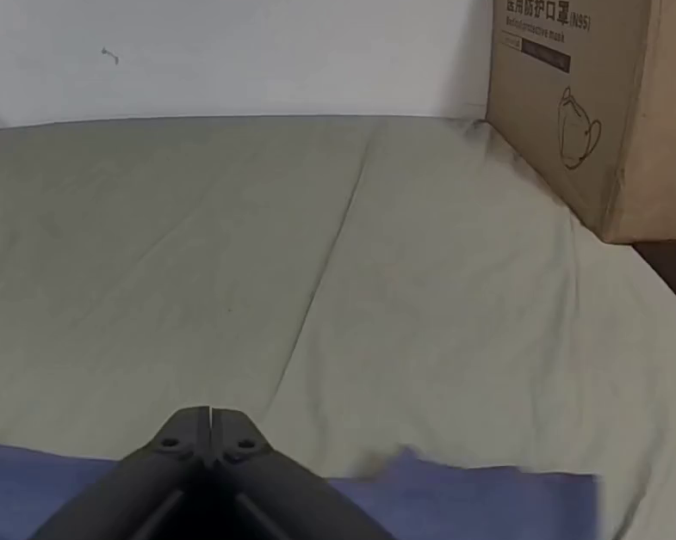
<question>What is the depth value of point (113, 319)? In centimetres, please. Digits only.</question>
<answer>46.0</answer>
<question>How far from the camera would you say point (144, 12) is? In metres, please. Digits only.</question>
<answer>0.974</answer>
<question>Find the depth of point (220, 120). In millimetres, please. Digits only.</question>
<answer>1065</answer>
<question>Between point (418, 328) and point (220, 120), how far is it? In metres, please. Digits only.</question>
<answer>0.782</answer>
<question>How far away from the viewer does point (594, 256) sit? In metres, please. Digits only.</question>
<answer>0.629</answer>
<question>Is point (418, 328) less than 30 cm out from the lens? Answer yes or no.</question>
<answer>no</answer>
